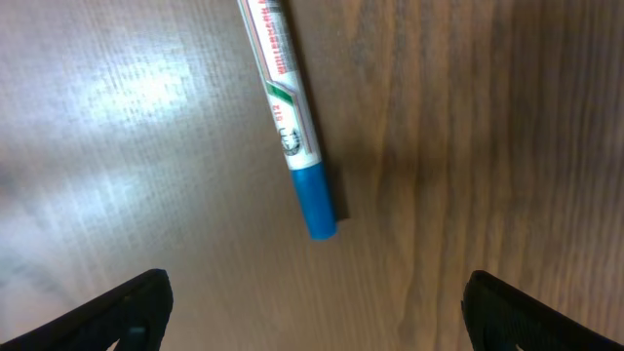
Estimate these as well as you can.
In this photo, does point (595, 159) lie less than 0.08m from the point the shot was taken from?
no
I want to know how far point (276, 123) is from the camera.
I'd estimate 0.144m.
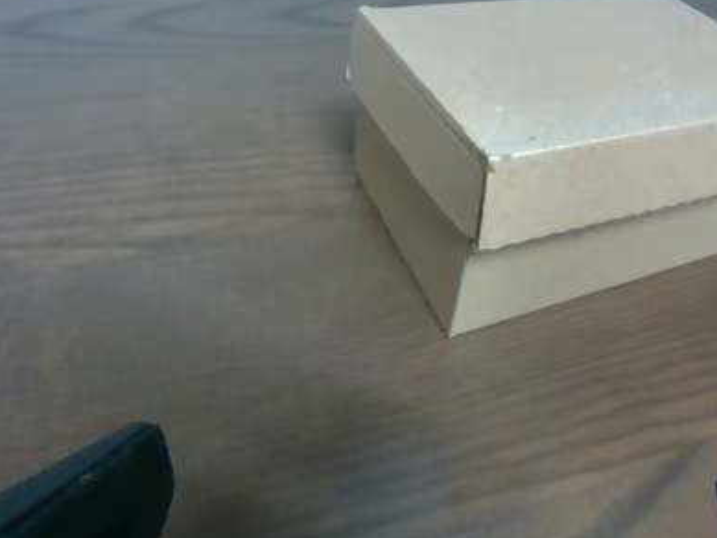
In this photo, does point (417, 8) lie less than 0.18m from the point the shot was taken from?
no
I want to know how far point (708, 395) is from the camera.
I'd estimate 0.258m.
